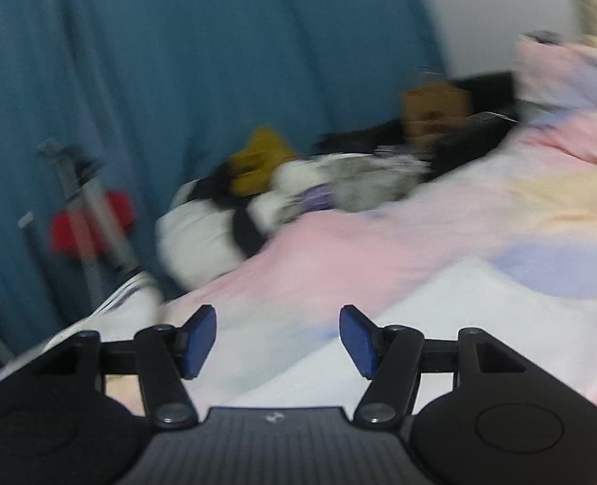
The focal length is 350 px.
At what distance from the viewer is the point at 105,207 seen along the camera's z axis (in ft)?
4.244

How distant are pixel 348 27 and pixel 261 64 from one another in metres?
0.466

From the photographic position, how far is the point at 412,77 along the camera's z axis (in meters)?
1.556

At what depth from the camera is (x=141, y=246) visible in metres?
1.550

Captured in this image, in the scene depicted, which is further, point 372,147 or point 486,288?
point 372,147

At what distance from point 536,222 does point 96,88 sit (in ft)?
5.578

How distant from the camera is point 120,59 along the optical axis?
1.291 m

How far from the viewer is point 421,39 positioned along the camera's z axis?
1.489m

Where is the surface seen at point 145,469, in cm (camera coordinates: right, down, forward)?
(-2.3, 3.6, 4.3)

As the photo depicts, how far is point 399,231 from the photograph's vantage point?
51.1 cm

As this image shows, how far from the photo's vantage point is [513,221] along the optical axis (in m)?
0.435

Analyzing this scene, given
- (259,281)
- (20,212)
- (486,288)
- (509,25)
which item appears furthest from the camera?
(20,212)

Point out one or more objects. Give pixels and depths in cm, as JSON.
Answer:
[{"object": "pastel pink bedcover", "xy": [365, 258], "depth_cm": 46.9}]

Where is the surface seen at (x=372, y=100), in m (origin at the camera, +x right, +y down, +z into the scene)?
(0.363, -0.678, 1.560)

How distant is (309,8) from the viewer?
1.358m

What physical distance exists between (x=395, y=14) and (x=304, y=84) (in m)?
0.624

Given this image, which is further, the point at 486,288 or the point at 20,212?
the point at 20,212

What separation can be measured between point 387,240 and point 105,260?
1.372 meters
